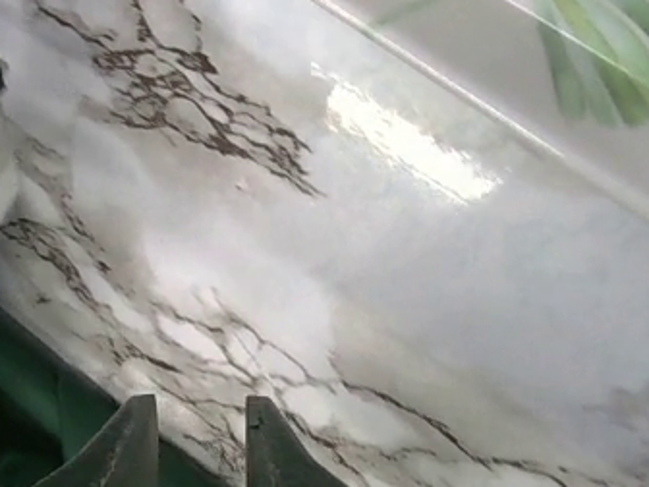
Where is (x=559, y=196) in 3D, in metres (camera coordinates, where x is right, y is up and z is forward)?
(0.041, 0.008, 0.141)

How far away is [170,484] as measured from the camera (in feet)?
0.68

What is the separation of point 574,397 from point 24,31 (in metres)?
0.17

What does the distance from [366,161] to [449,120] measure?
0.77 inches

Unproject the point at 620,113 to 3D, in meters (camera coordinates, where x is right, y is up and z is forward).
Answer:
(0.045, 0.019, 0.123)

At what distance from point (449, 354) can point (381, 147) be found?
0.04 metres

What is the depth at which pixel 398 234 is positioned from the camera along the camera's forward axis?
160 millimetres

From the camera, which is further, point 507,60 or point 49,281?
point 49,281

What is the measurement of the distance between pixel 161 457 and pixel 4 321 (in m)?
0.08

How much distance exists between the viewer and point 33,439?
0.25m

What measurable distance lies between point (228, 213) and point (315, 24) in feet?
0.16

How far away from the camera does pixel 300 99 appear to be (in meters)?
0.16

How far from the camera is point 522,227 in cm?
14.6

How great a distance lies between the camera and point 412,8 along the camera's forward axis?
130 millimetres

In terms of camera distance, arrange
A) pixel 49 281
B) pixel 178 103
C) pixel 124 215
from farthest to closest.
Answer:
1. pixel 49 281
2. pixel 124 215
3. pixel 178 103

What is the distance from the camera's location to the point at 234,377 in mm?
198

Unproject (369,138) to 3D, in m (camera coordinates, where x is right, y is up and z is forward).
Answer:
(0.009, 0.021, 0.158)

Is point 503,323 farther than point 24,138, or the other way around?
point 24,138

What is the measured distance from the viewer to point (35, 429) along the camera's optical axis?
0.785ft

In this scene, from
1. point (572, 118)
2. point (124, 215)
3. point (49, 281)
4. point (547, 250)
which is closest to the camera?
point (572, 118)

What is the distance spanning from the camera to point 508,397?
0.517 feet

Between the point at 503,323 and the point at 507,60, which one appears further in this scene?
the point at 503,323

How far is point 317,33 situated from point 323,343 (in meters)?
0.07
